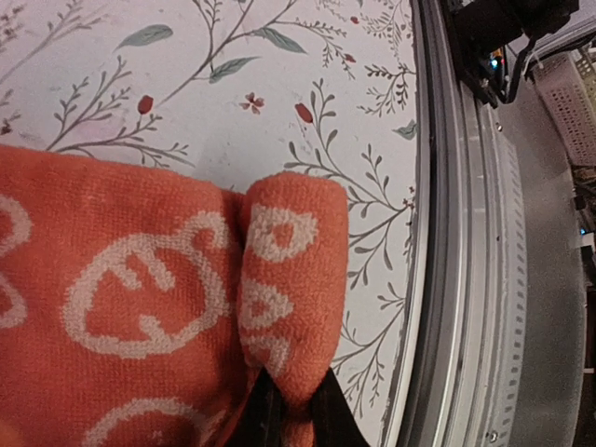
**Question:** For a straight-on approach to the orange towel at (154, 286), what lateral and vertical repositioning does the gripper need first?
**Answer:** left: 0.04 meters and up: 0.04 meters

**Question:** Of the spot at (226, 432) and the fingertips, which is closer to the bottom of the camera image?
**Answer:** the spot at (226, 432)

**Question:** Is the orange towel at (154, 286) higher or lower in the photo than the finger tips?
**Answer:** higher

